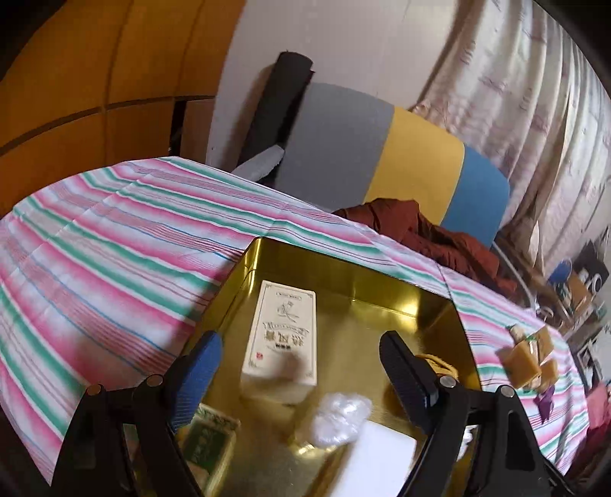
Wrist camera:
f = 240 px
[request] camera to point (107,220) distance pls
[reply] Approx. 10.8 inches
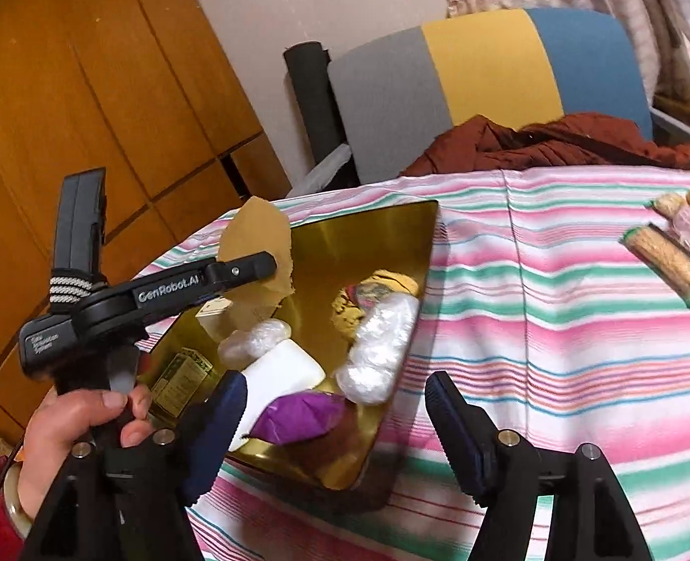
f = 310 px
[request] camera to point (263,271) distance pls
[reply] Approx. 8.2 inches
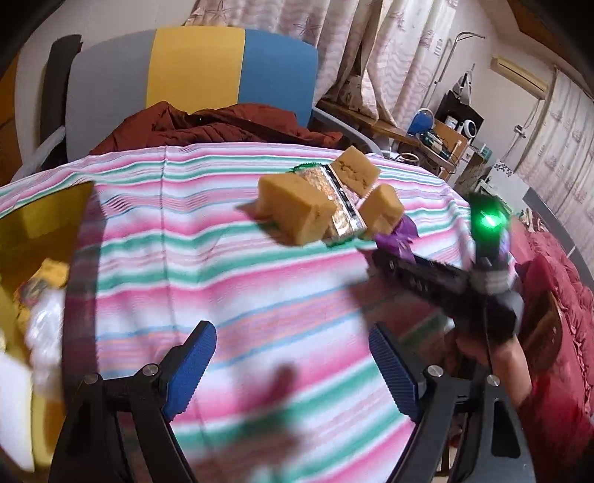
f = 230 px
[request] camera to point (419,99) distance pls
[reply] Approx. 49.1 inches
